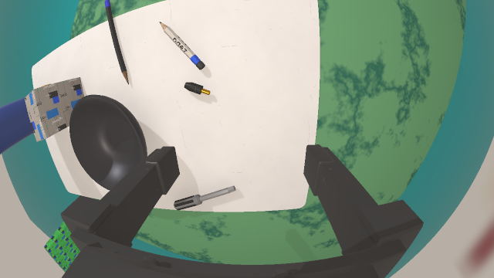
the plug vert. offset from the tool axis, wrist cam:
0.044 m up
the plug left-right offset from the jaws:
0.058 m to the left
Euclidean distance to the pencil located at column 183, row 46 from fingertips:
0.155 m
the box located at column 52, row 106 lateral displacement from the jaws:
0.265 m to the left
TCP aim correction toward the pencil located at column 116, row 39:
0.176 m to the left and 0.124 m up
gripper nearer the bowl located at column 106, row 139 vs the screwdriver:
the screwdriver
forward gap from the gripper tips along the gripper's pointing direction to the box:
0.034 m
